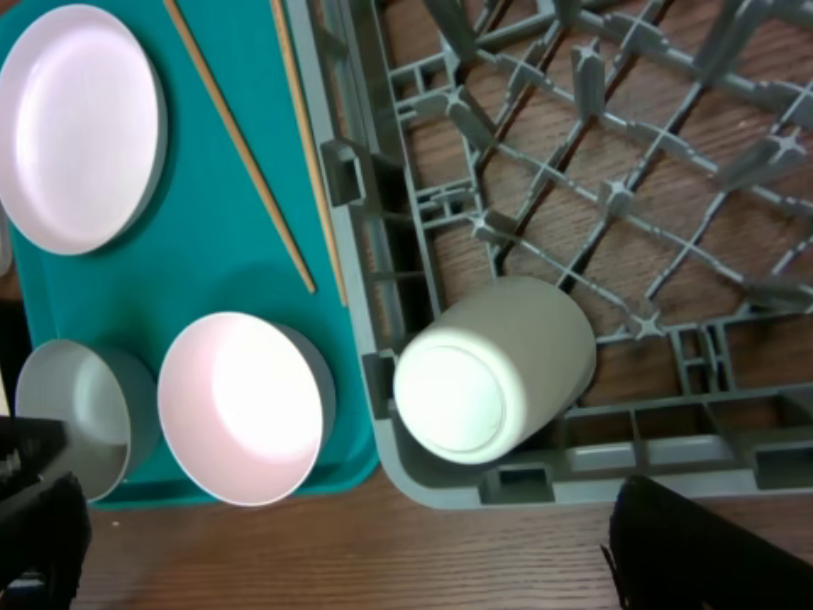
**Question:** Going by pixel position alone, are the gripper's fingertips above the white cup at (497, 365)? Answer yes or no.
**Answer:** No

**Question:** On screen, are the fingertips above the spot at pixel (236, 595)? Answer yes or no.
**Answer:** Yes

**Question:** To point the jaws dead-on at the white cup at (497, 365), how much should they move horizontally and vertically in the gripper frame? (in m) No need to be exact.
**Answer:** 0.05 metres to the right / 0.03 metres down

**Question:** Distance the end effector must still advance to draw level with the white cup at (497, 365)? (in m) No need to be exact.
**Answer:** 0.10 metres

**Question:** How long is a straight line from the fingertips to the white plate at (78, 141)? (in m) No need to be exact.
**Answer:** 0.43 metres

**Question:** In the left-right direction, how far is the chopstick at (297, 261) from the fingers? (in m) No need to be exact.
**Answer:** 0.03 metres to the left

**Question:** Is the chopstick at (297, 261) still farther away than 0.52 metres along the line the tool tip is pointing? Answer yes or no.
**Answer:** No

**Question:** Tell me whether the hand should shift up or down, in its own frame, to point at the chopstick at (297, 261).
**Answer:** Down

